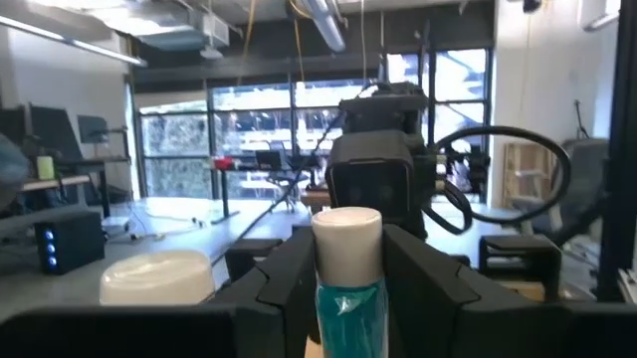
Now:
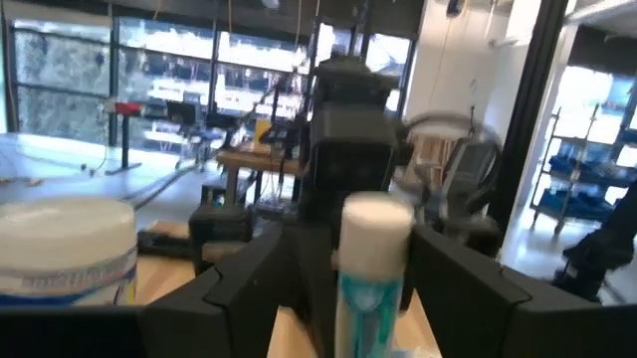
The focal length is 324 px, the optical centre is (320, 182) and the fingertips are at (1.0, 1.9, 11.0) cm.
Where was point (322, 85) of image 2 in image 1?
[350, 116]
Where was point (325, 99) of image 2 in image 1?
[352, 129]
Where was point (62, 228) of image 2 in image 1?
[152, 280]
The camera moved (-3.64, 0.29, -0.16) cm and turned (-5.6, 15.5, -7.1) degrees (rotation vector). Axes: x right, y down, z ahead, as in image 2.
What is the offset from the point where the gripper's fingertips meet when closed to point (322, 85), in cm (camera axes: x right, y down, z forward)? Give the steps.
Match in image 1: (350, 116)
Lens distortion: small
Without the rotation = (350, 116) rotated by (5.6, -15.5, 7.1) degrees = (272, 80)
Shift in x = 272 − 322 = -50 px
Pixels from centre = 272 − 320 = -48 px
Depth = (focal length × move right − pixels from centre × move ahead) ÷ shift = (324 × (-3.64) − (-48) × (-0.16)) ÷ (-50) = (-1179.36 − 7.68) ÷ (-50) = -1187.04 ÷ (-50) = 23.7 cm
Right of the camera = (x − centre x) × depth ÷ focal length = (322 − 320) × 23.7 ÷ 324 = 0.1 cm
Down from the camera = (y − centre y) × depth ÷ focal length = (85 − 182) × 23.7 ÷ 324 = -7.1 cm
From the fingertips = (right, down, depth) − fingertips = (0.1, -7.1, 23.7) − (1.0, 1.9, 11.0) = (-0.9, -9.0, 12.7) cm
Between the fingers? no
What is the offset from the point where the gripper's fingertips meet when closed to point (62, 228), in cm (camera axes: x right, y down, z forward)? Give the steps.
Match in image 1: (152, 280)
Lens distortion: small
Without the rotation = (152, 280) rotated by (5.6, -15.5, 7.1) degrees = (13, 232)
Shift in x = 13 − 62 = -49 px
Pixels from centre = 13 − 320 = -307 px
Depth = (focal length × move right − pixels from centre × move ahead) ÷ shift = (324 × (-3.64) − (-307) × (-0.16)) ÷ (-49) = (-1179.36 − 49.12) ÷ (-49) = -1228.48 ÷ (-49) = 25.1 cm
Right of the camera ≈ -20.4 cm
Down from the camera ≈ 3.6 cm
From the fingertips = (right, down, depth) − fingertips = (-20.4, 3.6, 25.1) − (1.0, 1.9, 11.0) = (-21.4, 1.7, 14.1) cm
Between the fingers? no
